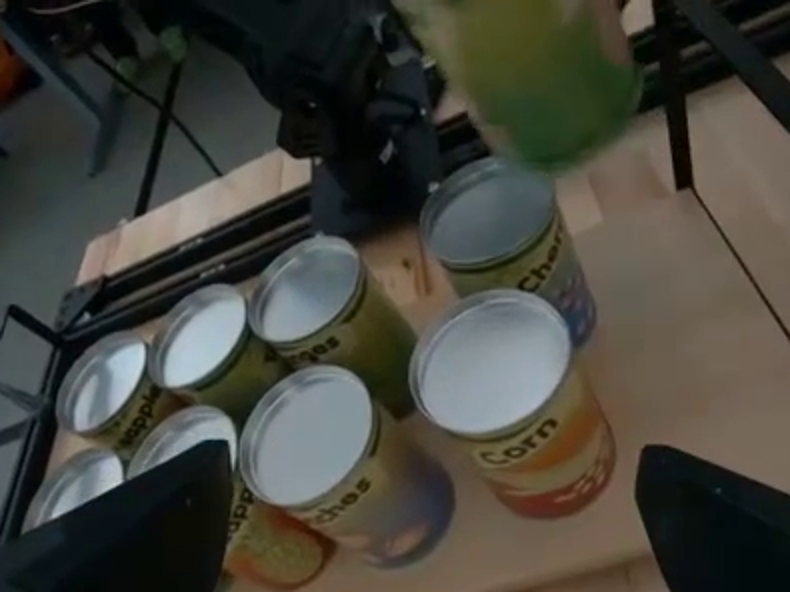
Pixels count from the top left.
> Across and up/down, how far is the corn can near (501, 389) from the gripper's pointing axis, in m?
Right 0.03 m, down 0.04 m.
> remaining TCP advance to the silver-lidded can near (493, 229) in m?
Approx. 0.21 m.
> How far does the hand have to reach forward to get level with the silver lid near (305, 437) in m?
Approx. 0.16 m.
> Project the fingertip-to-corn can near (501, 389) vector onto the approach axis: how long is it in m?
Approx. 0.14 m.
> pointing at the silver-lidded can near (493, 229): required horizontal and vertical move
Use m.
Right 0.04 m, up 0.01 m.
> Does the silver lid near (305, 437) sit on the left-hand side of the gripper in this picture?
Yes.
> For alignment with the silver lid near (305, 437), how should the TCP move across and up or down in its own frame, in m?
Left 0.05 m, down 0.07 m.
